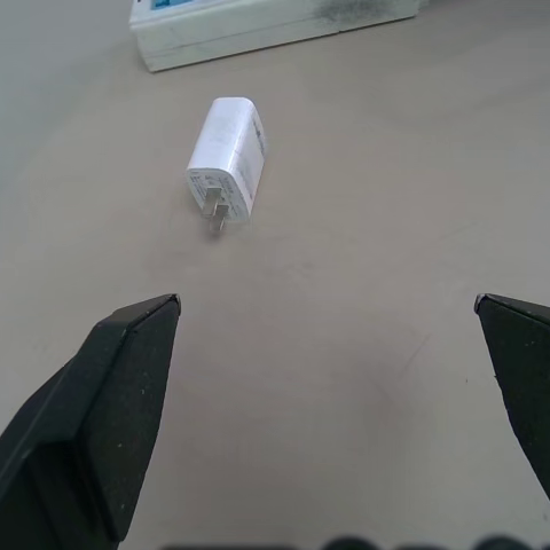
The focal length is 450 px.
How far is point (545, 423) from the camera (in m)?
0.076
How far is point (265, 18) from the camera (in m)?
0.257
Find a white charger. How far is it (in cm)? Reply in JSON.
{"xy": [229, 155], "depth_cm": 17.9}
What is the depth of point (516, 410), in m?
0.086
